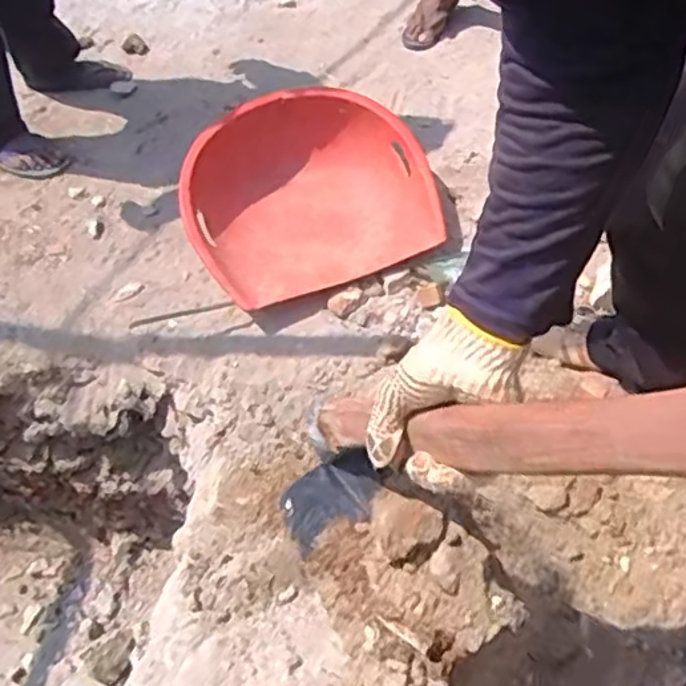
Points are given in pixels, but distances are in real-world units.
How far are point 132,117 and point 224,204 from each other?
22.21 inches

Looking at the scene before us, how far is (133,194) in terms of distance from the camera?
1.596m

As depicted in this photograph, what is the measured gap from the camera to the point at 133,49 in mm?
2043

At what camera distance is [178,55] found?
1.989 metres

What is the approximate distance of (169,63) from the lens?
1972 millimetres

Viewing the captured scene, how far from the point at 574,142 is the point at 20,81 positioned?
175.6 cm

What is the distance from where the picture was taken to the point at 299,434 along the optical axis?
3.964 feet

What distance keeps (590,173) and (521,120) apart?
0.052 metres

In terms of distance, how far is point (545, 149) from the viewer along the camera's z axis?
1.395 ft

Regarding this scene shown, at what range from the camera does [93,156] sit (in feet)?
5.668

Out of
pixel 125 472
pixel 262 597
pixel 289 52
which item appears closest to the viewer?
pixel 262 597

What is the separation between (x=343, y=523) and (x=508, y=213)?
398 millimetres

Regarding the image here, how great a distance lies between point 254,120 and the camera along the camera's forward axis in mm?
1410

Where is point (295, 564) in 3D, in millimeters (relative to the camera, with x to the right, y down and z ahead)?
(-67, 306, 1111)

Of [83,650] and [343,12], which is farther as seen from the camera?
[343,12]

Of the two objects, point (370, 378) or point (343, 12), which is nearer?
point (370, 378)

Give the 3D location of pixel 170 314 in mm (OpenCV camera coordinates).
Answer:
(-309, -57, 1335)

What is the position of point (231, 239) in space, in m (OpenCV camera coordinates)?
(-0.210, -0.200, 1.383)

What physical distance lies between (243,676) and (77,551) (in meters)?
1.053

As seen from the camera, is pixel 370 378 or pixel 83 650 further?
pixel 83 650

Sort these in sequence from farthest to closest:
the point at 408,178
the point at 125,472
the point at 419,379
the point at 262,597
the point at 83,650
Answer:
the point at 83,650, the point at 125,472, the point at 408,178, the point at 262,597, the point at 419,379

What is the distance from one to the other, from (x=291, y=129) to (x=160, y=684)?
97.2 cm

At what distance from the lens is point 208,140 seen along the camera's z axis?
4.518 feet
